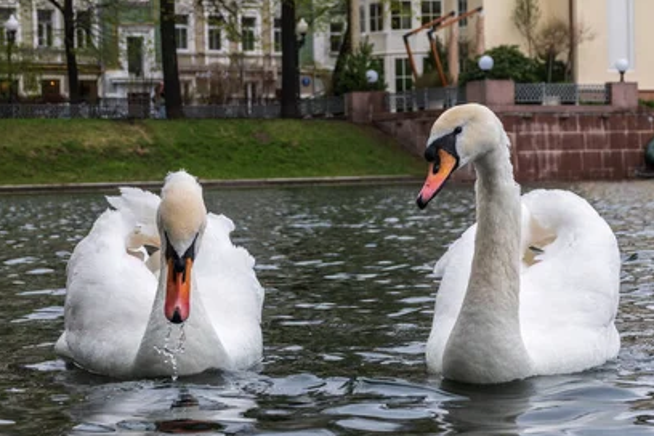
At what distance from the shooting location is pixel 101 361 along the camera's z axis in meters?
7.07

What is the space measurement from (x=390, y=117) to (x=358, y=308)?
36.6 metres

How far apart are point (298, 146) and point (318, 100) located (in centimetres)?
792

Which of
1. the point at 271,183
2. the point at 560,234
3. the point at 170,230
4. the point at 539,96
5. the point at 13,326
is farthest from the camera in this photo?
the point at 539,96

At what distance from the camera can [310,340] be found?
826 cm

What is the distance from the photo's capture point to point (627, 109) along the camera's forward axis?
151 ft

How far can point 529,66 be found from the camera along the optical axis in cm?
4707

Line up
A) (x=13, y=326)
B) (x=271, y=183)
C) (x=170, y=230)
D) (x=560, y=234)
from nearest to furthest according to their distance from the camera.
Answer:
(x=170, y=230) → (x=560, y=234) → (x=13, y=326) → (x=271, y=183)

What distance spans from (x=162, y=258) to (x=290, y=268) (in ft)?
20.4

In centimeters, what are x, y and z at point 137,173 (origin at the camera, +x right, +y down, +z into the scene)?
(-489, -113, 3782)

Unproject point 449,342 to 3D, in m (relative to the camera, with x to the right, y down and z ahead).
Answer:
(0.55, 0.55, 6.46)

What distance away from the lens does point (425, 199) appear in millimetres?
5524

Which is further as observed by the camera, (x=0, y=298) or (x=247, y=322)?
(x=0, y=298)

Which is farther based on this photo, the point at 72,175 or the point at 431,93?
the point at 431,93

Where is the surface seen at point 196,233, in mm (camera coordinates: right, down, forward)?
(-575, 67, 6446)

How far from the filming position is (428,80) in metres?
48.6

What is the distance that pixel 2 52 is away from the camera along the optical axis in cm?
5047

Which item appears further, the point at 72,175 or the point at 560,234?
the point at 72,175

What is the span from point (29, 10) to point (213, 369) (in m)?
43.7

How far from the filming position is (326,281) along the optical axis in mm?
11649

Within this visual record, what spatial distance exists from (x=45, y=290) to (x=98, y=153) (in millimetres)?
28567

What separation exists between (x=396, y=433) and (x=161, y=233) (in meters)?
1.74

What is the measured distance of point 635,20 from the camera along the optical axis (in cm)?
6047
